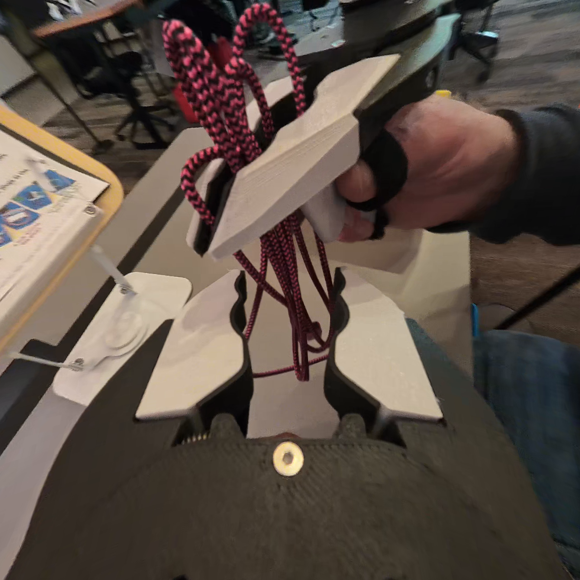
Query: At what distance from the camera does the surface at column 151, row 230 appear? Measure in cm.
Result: 53.5 cm
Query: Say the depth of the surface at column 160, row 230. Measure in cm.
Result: 52.8 cm
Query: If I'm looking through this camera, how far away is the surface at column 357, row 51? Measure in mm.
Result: 106 mm
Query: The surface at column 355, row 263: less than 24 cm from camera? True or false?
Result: False
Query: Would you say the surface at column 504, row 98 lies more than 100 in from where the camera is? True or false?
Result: False
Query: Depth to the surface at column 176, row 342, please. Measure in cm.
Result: 8.1 cm
